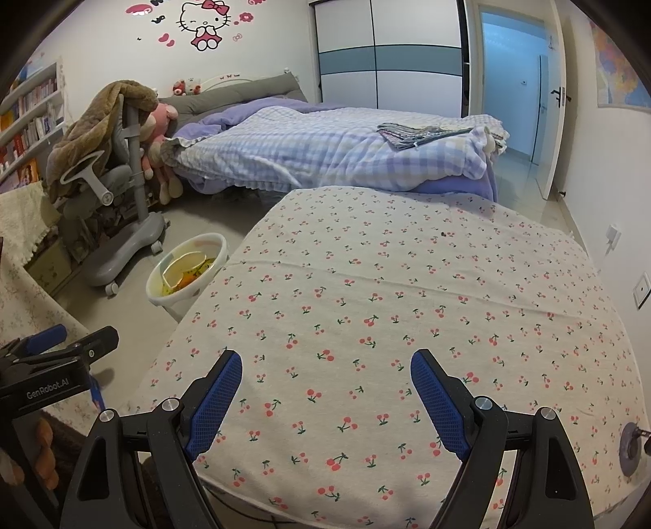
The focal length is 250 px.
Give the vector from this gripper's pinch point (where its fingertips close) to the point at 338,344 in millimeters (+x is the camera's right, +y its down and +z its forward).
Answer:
(11, 25, 131)

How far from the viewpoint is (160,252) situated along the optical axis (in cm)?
105.4

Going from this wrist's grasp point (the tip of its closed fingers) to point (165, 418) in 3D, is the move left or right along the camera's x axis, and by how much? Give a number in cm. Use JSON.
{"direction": "left", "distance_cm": 5.3}

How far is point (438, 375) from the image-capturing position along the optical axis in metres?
0.085

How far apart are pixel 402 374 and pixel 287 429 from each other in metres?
0.121

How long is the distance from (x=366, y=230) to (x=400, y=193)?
0.182 metres

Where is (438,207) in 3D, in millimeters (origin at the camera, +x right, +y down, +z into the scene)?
(231, -165, 467)

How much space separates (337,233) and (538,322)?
1.145ft

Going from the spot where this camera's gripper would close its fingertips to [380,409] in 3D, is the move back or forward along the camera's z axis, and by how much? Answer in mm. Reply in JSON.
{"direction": "forward", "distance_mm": 75}

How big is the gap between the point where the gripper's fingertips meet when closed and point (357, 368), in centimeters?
12.1

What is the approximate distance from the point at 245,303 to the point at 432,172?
44.3 centimetres

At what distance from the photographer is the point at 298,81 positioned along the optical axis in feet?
6.701

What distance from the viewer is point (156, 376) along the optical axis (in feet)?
0.794

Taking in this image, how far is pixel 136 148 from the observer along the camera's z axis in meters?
0.892

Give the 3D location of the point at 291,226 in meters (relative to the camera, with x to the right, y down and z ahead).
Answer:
(-0.066, -0.112, 0.450)

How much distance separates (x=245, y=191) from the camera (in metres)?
1.353

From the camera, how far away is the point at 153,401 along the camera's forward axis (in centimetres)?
21.4

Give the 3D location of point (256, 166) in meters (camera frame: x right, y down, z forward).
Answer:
(-0.256, -0.433, 0.806)

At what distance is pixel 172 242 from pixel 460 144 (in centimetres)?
129.3

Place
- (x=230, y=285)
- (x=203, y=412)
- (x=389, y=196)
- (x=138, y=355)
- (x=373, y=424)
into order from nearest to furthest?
1. (x=203, y=412)
2. (x=373, y=424)
3. (x=230, y=285)
4. (x=389, y=196)
5. (x=138, y=355)

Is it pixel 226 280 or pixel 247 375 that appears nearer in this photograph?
pixel 247 375

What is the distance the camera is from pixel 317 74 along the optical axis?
2155mm

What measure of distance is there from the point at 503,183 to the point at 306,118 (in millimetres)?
1642

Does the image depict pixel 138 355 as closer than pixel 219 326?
No

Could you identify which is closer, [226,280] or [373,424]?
[373,424]

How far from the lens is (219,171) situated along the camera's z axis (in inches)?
38.30

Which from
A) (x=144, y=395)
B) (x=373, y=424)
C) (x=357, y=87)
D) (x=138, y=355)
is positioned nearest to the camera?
(x=373, y=424)
